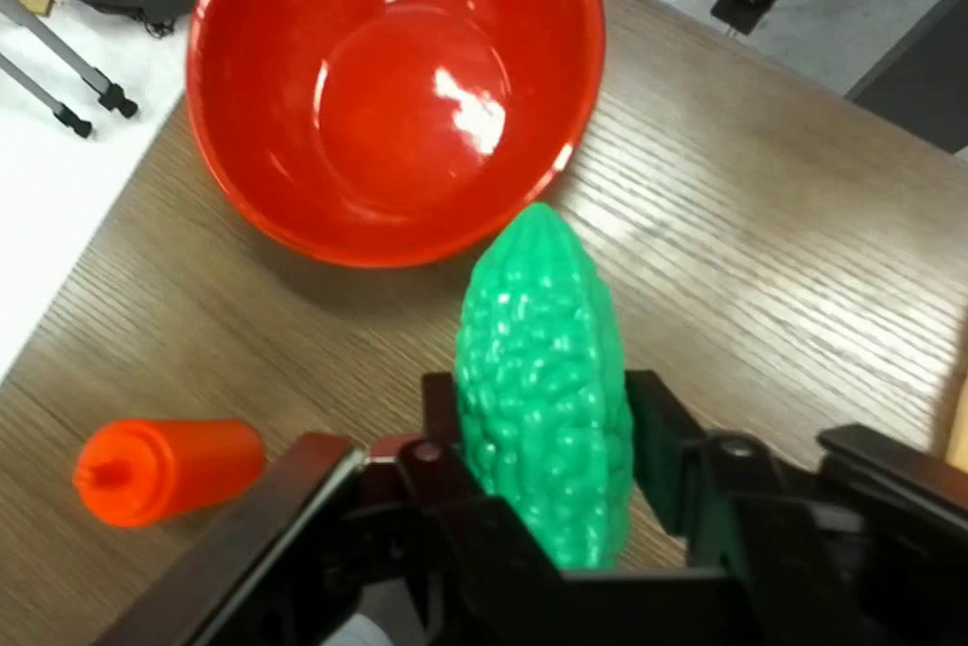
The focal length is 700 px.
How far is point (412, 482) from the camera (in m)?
0.118
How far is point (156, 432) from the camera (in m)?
0.259
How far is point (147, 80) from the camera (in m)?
1.109
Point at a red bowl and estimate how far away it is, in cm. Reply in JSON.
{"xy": [390, 112], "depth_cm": 31.8}
